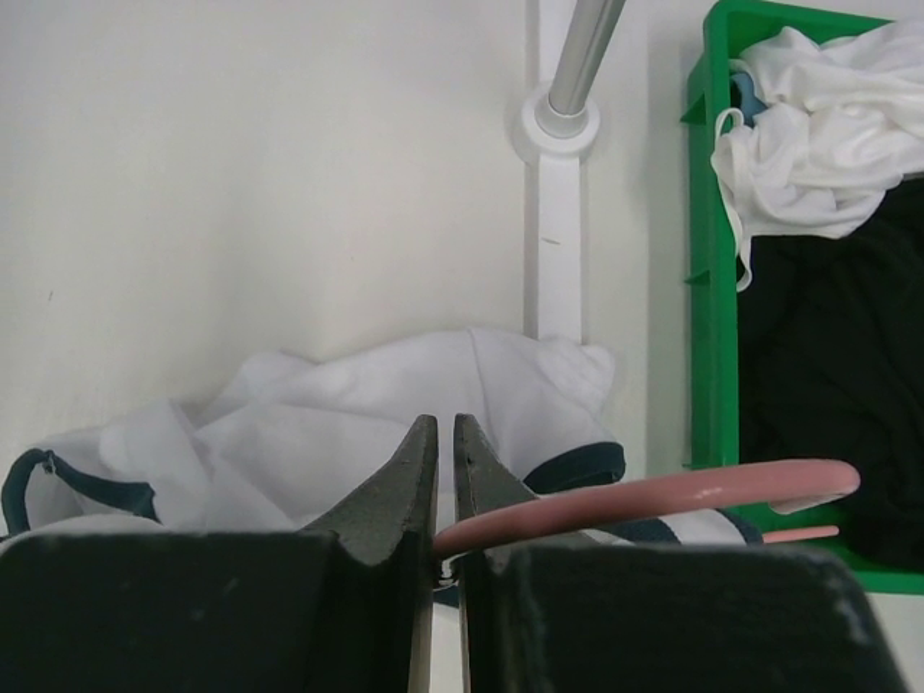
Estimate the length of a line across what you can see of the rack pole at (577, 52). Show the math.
Actual span ≈ 2.3 cm
Endpoints: (563, 47), (601, 61)
Span in the image = √((601 − 563)² + (61 − 47)²) = 40 px
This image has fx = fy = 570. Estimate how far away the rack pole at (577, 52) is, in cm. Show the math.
Depth = focal length × actual span / span in the image = 570 × 2.3 / 40 = 32.8 cm
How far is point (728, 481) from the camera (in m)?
0.066
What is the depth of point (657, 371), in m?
0.384
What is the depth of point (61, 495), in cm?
30.2
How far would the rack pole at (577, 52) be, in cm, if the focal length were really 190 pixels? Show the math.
Depth = focal length × actual span / span in the image = 190 × 2.3 / 40 = 10.9 cm
